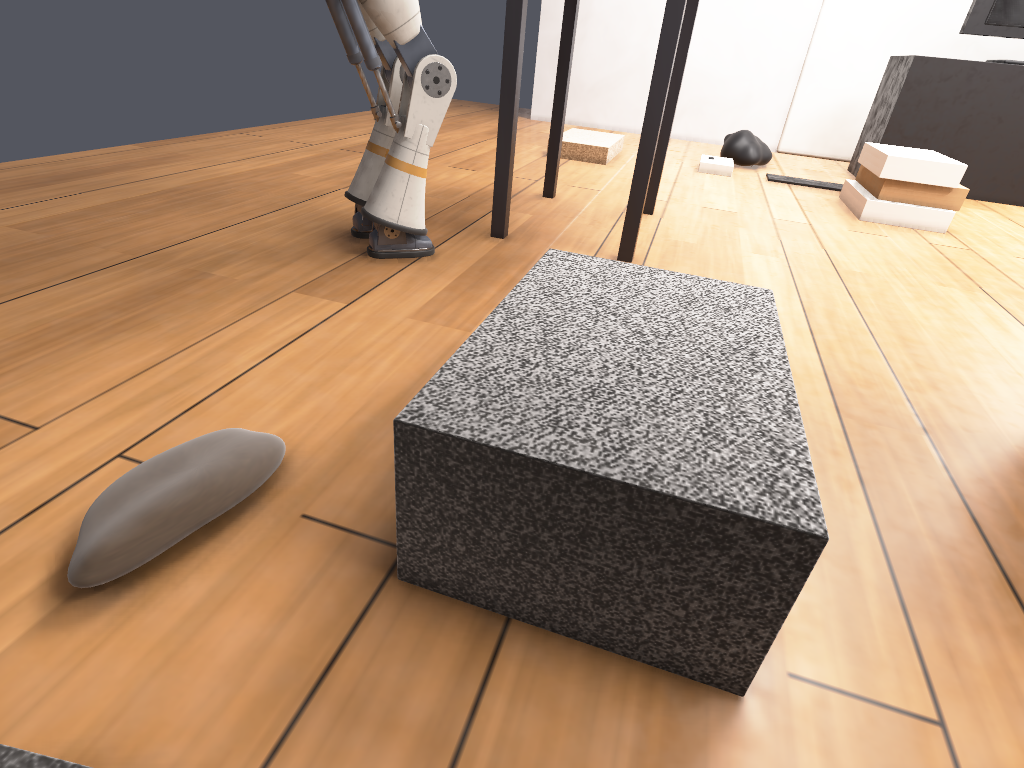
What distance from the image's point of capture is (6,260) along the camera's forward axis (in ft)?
3.787

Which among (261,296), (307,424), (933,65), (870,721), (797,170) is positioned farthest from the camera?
(797,170)

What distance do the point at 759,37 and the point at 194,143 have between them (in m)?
3.222

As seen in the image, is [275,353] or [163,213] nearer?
[275,353]

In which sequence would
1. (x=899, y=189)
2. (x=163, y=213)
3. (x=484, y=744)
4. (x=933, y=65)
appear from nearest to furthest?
(x=484, y=744), (x=163, y=213), (x=899, y=189), (x=933, y=65)

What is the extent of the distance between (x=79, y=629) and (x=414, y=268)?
0.969 meters

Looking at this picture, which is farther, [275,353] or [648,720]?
[275,353]

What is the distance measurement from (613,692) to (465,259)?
3.611 ft

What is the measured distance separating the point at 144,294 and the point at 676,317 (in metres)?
0.988

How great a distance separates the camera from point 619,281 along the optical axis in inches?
31.23

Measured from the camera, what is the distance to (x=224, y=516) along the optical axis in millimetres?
622

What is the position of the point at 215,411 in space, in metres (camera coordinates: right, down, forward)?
(-0.414, 0.038, 0.783)

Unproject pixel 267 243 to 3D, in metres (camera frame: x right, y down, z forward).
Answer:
(-0.599, -0.344, 1.376)

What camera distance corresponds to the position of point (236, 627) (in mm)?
512

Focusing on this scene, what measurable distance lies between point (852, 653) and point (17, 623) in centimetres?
77.1

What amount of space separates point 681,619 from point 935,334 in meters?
1.163

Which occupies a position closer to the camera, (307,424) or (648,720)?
(648,720)

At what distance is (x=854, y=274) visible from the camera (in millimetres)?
1581

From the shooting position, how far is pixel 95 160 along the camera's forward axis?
1.923 m

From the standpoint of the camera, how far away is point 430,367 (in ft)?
3.076

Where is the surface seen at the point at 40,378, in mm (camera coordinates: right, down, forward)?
(-683, -8, 813)

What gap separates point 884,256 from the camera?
1.768 meters

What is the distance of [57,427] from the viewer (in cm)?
72.5
